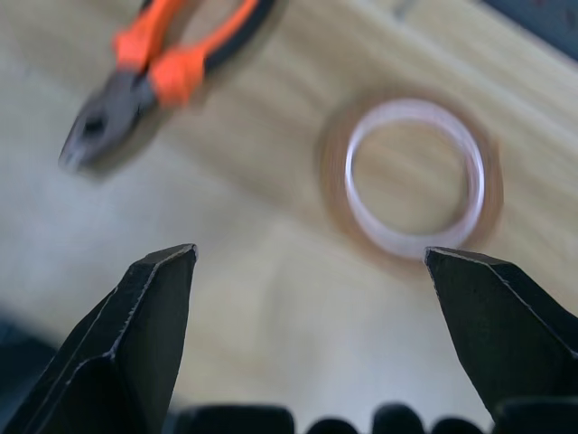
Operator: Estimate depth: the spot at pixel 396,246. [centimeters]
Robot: 20.9 cm.
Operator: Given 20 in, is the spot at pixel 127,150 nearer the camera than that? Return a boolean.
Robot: true
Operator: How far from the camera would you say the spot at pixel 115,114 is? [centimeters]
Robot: About 18.3 cm from the camera.
